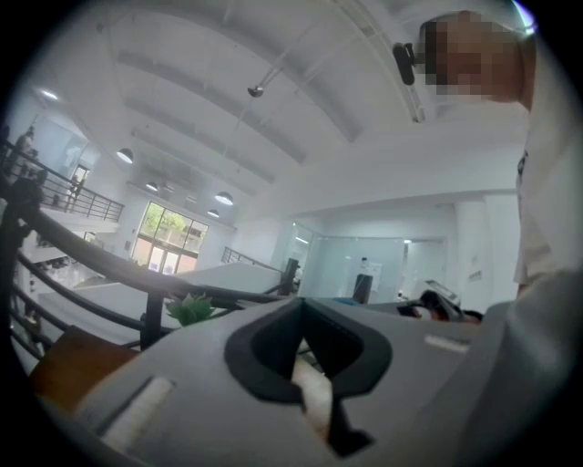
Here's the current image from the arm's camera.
**Please tell me the depth of the point at (259, 254) as seen from the camera.
1) 396 cm
2) 583 cm**
1)

**distance from camera to the point at (213, 200)?
1) 271 cm
2) 546 cm**
2)

**The point at (225, 300) — depth?
1) 49 cm
2) 93 cm**
1)

**Give me the range from the camera to the point at (332, 201).
1) 415 cm
2) 109 cm
3) 212 cm
4) 56 cm**
3)

